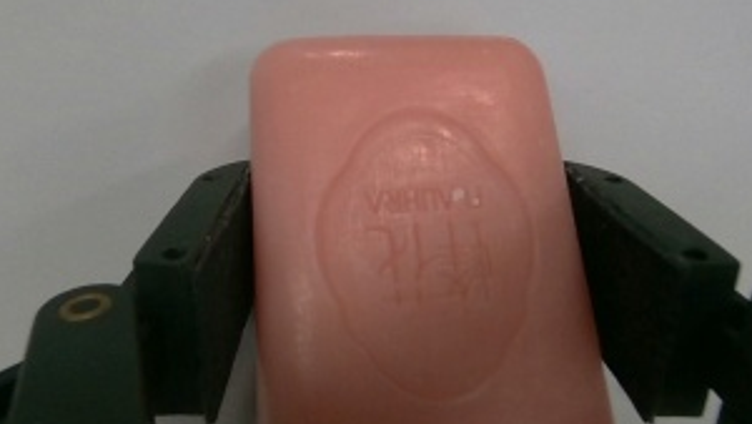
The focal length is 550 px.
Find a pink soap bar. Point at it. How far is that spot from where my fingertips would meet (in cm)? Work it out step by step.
Where the fingertips would meet: at (395, 207), depth ≈ 11.4 cm
Pink soap bar: at (432, 375), depth ≈ 7.5 cm
Ahead = object depth − fingertip depth = 7.5 − 11.4 = -3.9 cm
Right of the fingertips ≈ 0.2 cm
Down from the fingertips ≈ 2.1 cm
Distance = √(ahead² + right² + down²) = √((-3.9)² + 0.2² + 2.1²) = 4.4 cm
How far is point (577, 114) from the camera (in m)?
0.12
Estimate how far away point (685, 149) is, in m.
0.12
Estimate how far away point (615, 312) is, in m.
0.08
